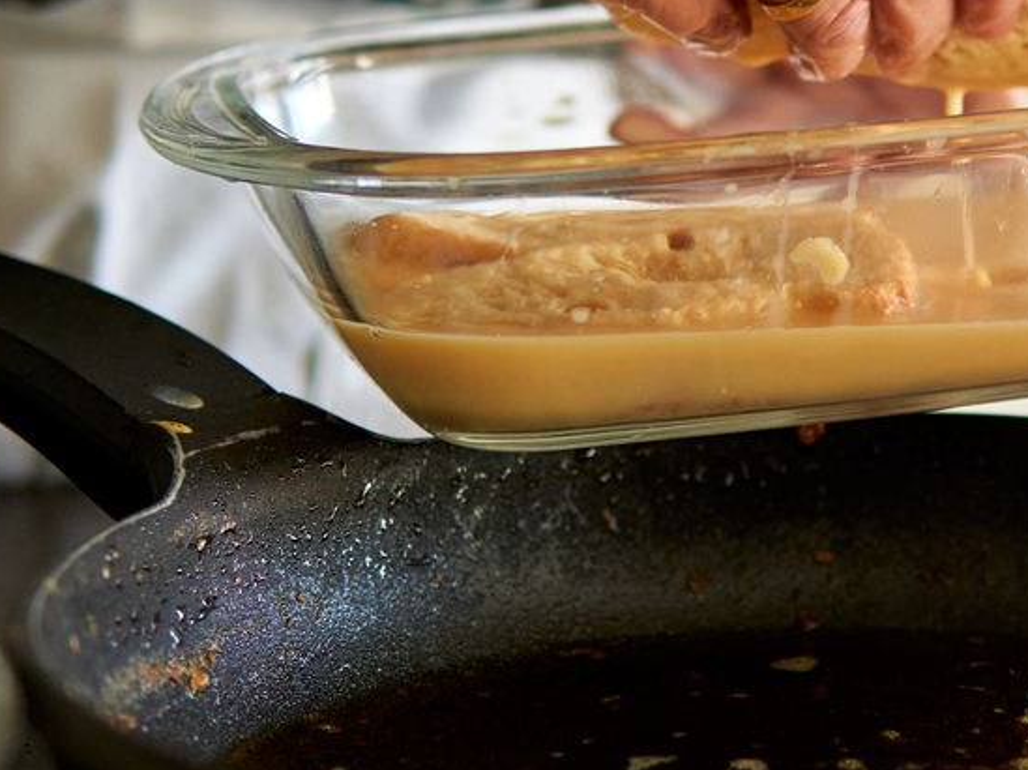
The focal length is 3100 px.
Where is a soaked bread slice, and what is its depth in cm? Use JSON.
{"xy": [628, 268], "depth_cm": 60.1}
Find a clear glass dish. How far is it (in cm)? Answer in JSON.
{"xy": [849, 210], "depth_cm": 60.0}
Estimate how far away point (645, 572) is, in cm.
64.2
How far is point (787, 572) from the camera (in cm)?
64.3
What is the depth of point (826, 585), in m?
0.64
